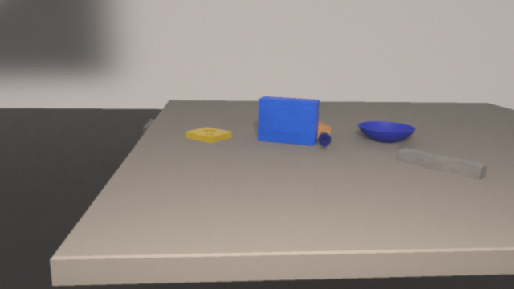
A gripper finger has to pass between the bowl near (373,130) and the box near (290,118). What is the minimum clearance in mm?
85 mm

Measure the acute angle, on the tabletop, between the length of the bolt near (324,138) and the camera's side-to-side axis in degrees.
82°

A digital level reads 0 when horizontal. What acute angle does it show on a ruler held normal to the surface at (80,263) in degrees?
0°

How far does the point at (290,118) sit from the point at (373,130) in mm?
160 mm

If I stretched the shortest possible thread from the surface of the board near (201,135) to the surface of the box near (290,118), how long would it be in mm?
55 mm

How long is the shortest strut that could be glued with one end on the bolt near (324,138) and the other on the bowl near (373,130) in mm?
72 mm

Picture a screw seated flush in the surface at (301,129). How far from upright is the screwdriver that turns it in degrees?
90°

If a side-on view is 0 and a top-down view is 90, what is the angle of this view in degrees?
14°

